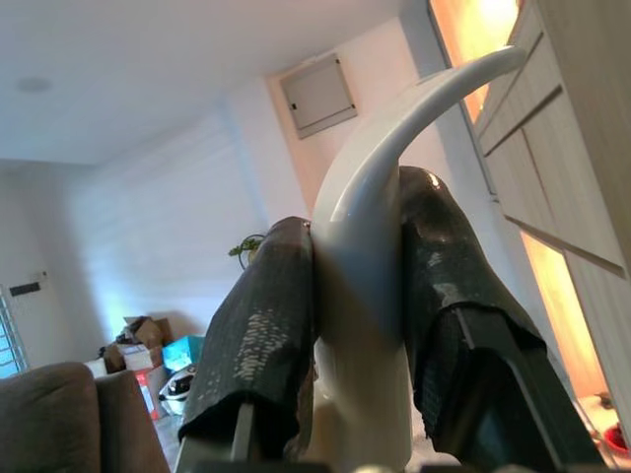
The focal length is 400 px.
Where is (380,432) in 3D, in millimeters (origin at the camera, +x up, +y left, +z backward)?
(-44, -14, -89)

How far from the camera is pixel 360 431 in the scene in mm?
89

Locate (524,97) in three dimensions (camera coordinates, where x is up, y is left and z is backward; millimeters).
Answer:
(310, -476, -912)

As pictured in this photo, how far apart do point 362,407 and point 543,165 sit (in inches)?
39.73

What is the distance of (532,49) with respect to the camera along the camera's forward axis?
2.597ft

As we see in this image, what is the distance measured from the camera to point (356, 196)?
71mm

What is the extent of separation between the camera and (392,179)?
7.2cm

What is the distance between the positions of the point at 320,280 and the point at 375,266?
1.2 cm

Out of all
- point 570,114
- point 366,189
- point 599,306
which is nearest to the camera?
point 366,189

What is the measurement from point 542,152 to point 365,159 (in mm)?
990

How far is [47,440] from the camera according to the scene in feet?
2.87

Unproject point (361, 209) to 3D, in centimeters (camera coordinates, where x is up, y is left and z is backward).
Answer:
(0.4, -0.8, -7.1)

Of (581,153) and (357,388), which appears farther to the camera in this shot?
(581,153)

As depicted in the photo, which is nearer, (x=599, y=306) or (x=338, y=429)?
(x=338, y=429)

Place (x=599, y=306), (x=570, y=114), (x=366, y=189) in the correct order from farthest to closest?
(x=599, y=306)
(x=570, y=114)
(x=366, y=189)

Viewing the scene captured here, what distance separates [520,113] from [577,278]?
1.399ft

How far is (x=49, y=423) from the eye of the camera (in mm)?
883

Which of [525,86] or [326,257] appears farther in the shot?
[525,86]

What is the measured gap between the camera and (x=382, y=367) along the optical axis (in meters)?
0.08

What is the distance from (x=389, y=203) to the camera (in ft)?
0.24

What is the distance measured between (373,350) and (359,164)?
0.04 m

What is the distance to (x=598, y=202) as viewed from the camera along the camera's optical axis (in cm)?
70.5
